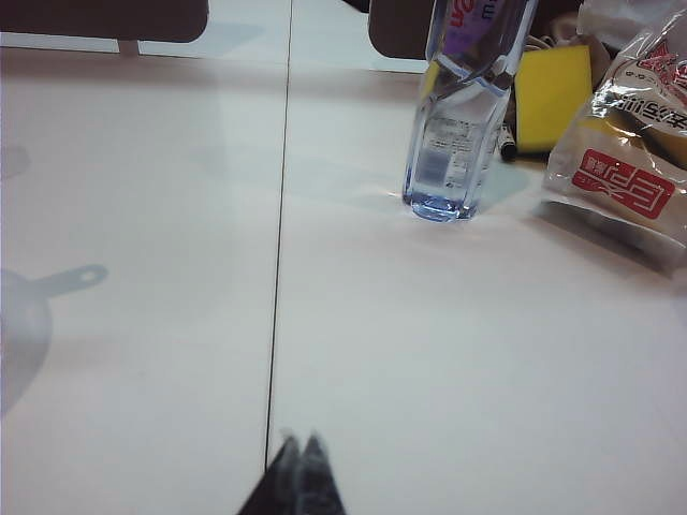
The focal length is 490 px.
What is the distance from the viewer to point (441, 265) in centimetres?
33.6

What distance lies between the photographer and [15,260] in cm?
30.1

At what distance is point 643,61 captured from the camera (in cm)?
36.6

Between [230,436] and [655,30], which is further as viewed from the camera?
[655,30]

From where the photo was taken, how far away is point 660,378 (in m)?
0.273

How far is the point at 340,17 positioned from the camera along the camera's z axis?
87.7 centimetres

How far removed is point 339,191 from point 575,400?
233 millimetres

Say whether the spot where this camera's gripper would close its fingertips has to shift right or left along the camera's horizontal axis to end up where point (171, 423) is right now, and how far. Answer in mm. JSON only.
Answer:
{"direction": "left", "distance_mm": 73}

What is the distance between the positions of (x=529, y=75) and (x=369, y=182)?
201 mm

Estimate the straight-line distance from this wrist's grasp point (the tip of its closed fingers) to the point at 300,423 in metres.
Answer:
0.141

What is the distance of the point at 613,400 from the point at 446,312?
9.9 centimetres

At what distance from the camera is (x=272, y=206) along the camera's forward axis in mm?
375

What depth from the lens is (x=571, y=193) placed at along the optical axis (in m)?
0.375

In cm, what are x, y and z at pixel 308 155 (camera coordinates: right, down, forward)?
(-3.8, -9.3, 44.9)

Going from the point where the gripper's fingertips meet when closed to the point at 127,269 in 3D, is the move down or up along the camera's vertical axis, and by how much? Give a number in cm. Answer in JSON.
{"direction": "up", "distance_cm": 2.9}

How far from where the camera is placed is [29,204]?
0.349 m

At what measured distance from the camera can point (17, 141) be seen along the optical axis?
420 mm

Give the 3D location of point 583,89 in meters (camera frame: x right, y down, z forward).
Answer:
(0.221, -0.158, 0.465)

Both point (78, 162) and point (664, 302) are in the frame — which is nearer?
point (664, 302)

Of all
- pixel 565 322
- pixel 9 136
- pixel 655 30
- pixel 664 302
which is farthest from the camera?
pixel 9 136

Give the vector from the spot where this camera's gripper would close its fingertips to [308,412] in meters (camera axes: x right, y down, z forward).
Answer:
(-0.011, 0.038, 0.139)

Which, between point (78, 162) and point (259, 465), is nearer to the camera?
point (259, 465)

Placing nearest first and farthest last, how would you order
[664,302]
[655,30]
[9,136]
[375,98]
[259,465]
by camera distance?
[259,465]
[664,302]
[655,30]
[9,136]
[375,98]

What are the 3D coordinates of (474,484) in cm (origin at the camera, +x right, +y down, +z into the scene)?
(5.5, 10.0, 21.5)

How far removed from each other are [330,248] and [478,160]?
12.6 cm

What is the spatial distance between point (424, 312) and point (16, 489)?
0.215 m

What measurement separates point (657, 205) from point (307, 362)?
259 mm
